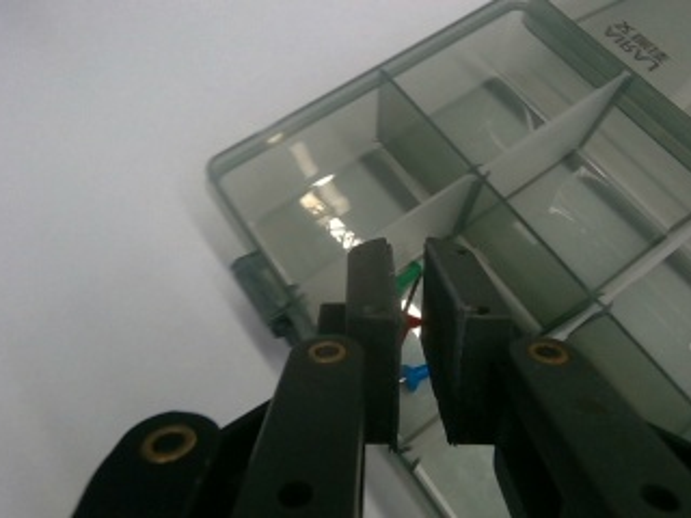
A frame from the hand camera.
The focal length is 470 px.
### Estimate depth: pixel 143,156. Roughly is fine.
Estimated at 19 centimeters.

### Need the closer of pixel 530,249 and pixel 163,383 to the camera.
Should be pixel 530,249.

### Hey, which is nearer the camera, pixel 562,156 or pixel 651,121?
Pixel 651,121 is the nearer one.

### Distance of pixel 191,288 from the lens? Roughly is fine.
Approximately 17 centimeters.

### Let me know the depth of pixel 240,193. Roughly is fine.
16 centimeters.

